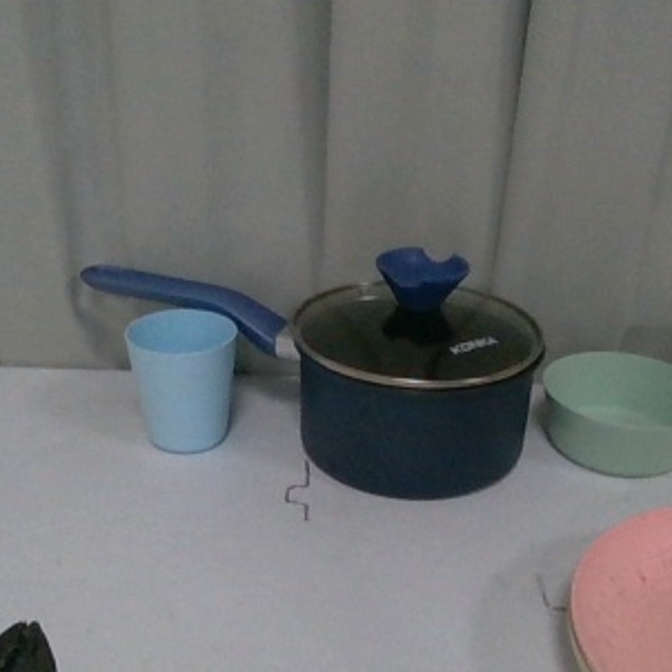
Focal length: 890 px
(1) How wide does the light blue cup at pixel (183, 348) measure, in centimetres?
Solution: I'd say 6.2 cm.
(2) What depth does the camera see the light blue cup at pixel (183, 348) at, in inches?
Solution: Its depth is about 25.2 in.
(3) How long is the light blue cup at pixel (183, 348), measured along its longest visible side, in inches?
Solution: I'd say 4.1 in.
